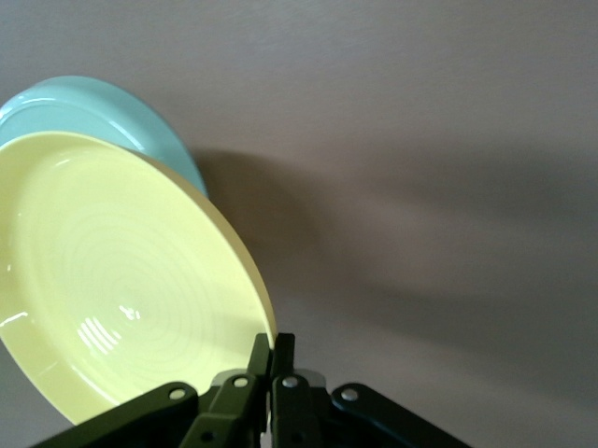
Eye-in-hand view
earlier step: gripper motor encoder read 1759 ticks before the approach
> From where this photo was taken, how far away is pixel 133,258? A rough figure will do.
18 cm
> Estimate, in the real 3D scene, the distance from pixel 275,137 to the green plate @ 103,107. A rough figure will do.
11 cm
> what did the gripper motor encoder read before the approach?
it read 1759 ticks.
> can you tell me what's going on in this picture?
a black gripper is at the edge of a shiny yellow plate, with a light blue dish partly hidden behind it on a plain grey surface.
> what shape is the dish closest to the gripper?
round, like a disc
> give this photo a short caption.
a black gripper at the rim of a yellow plate, with a blue dish behind.
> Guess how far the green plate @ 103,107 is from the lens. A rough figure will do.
22 cm
